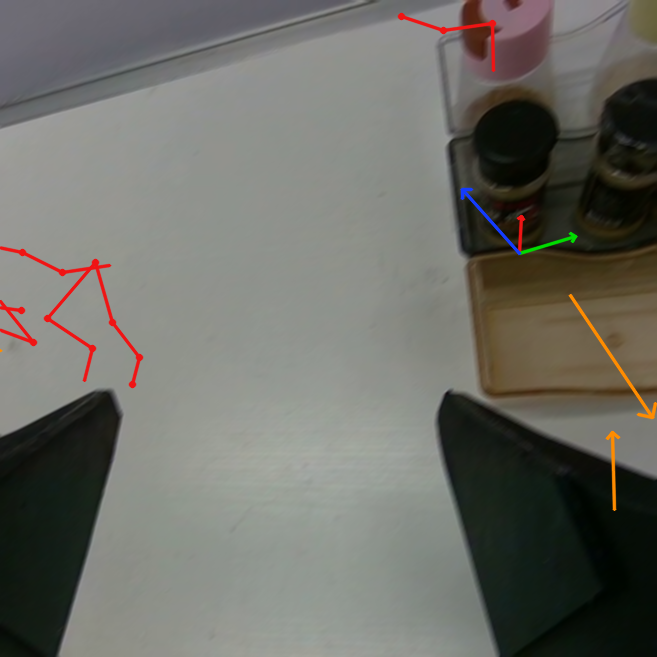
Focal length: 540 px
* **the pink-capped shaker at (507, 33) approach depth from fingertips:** 0.221 m
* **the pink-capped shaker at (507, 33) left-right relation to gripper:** right
